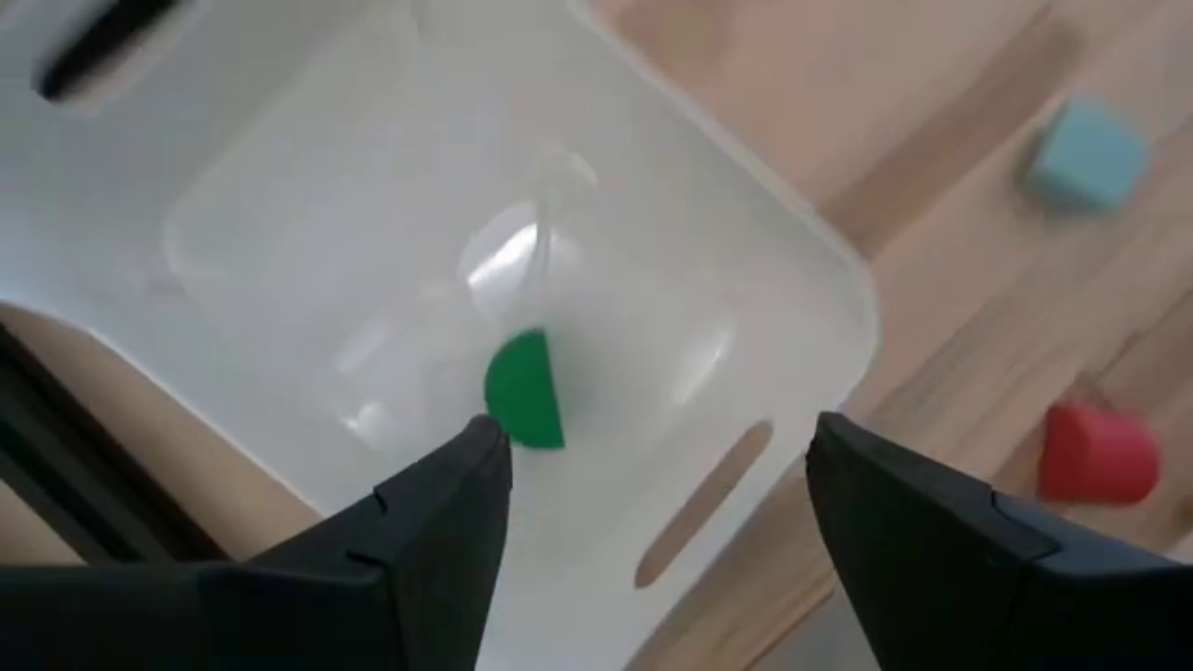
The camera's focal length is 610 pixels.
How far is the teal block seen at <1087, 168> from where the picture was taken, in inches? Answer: 8.8 in from the camera.
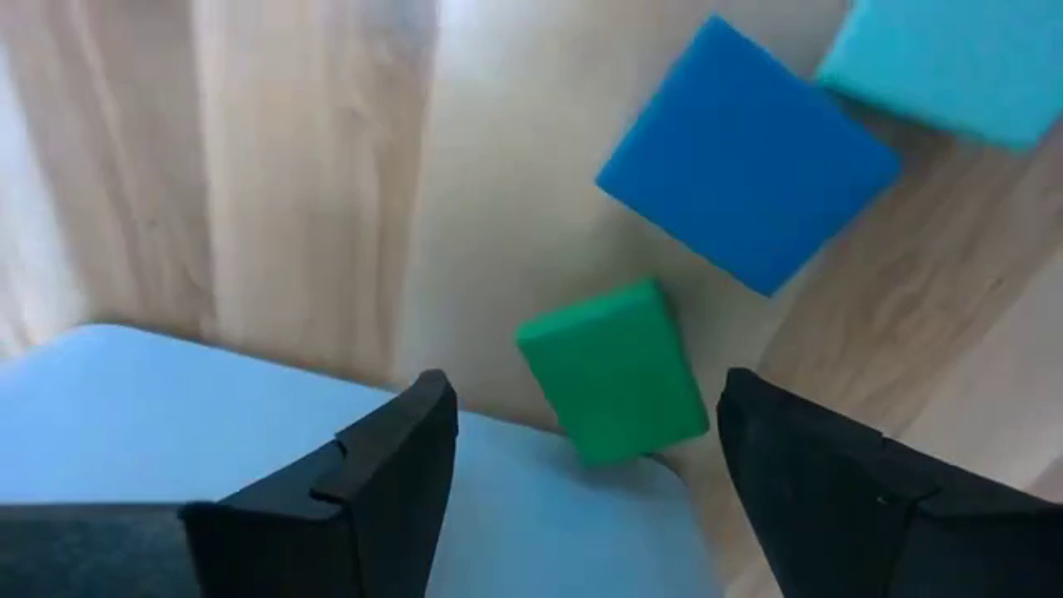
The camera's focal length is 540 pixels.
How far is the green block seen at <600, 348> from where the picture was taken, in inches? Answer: 4.3 in from the camera.
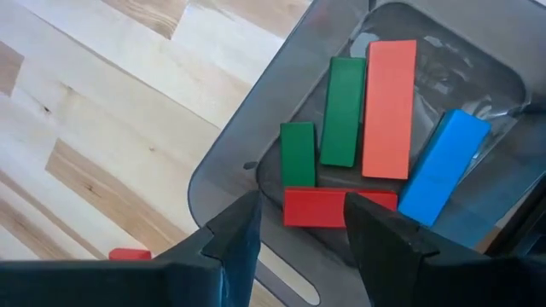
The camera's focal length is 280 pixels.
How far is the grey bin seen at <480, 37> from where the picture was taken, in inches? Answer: 7.2 in from the camera.
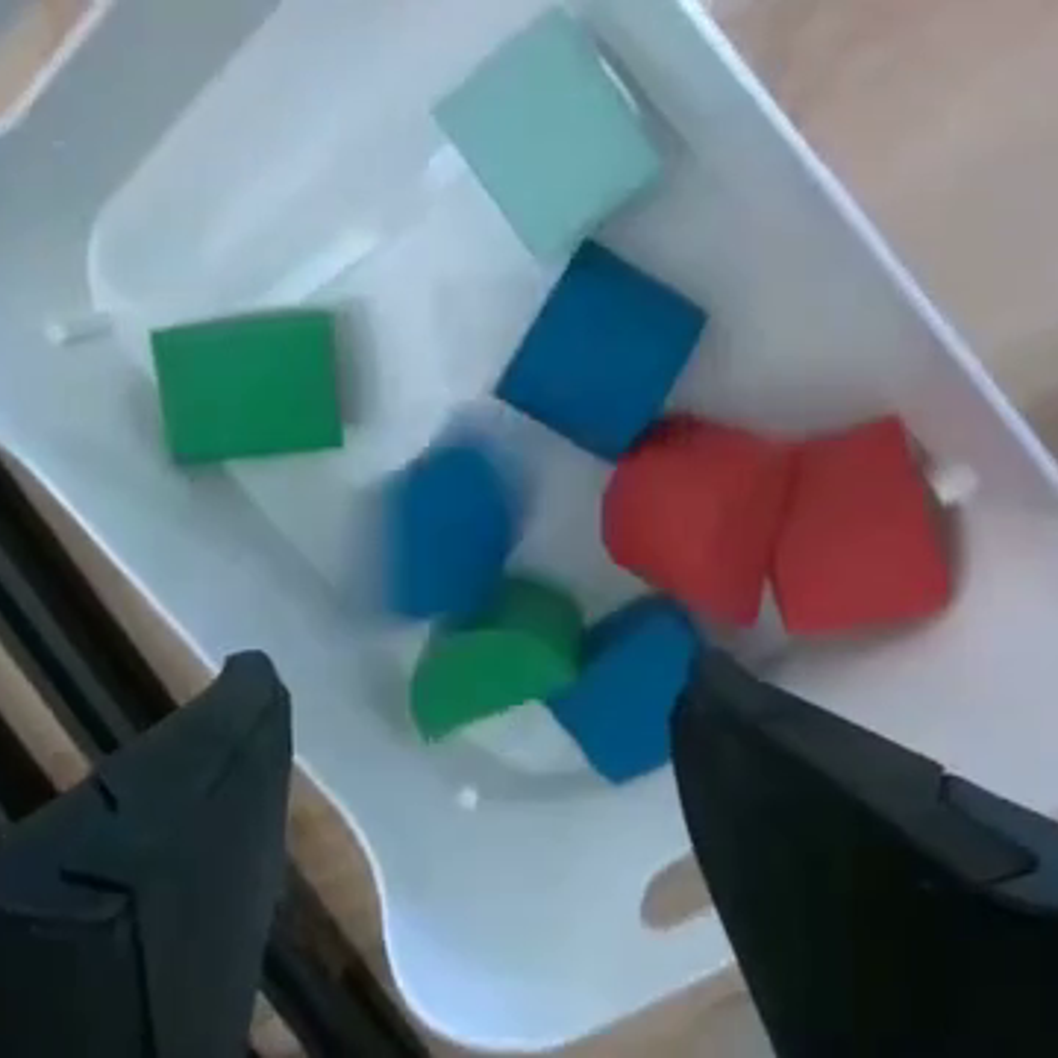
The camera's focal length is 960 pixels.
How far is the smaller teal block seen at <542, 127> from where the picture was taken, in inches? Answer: 7.6 in from the camera.
